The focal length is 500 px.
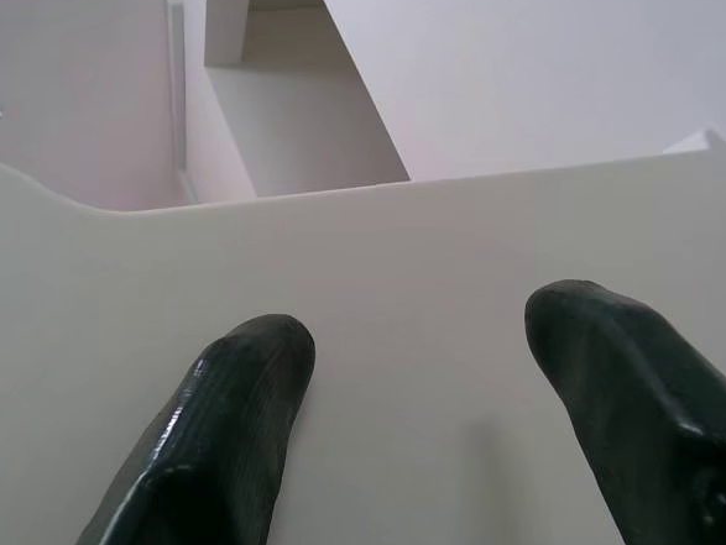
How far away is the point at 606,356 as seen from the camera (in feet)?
0.231

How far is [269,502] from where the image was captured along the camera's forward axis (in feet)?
0.245

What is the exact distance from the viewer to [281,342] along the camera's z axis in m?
0.086

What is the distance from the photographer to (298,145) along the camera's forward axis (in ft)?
3.012

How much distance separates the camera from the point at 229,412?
0.065m

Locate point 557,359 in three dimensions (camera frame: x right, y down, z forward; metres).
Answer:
(0.035, 0.016, 0.089)

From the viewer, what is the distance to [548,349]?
9.2cm

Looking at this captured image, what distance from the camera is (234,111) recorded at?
93.6 cm

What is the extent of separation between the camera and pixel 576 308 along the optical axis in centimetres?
8.2

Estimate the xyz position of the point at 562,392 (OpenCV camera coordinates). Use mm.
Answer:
(37, 22, 90)

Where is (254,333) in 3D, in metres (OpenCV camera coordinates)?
(-0.018, 0.010, 0.083)

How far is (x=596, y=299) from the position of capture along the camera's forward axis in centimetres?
8.1
